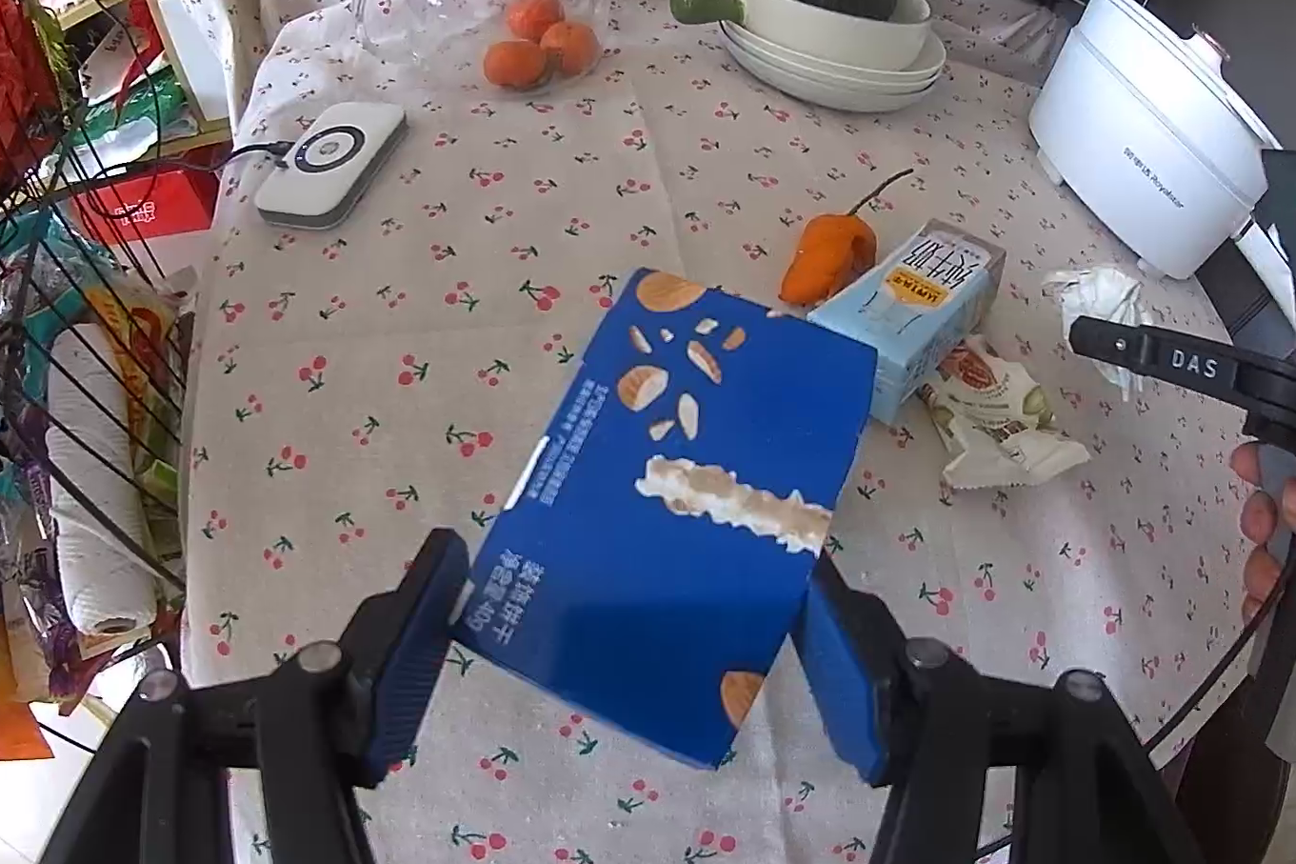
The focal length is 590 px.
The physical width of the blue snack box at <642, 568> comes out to 0.055 m.
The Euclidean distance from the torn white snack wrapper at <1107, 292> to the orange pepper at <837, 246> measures 0.135 m.
